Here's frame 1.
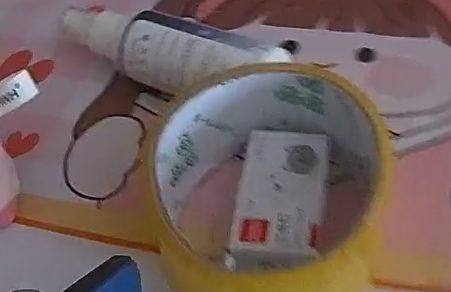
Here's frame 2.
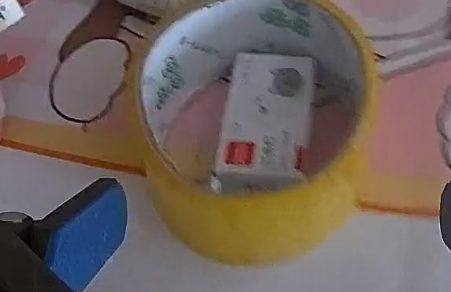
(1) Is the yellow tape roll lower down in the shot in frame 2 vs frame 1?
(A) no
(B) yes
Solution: (A)
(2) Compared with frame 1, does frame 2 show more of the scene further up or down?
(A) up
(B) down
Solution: (B)
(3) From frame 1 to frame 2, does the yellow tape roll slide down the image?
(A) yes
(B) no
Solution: (B)
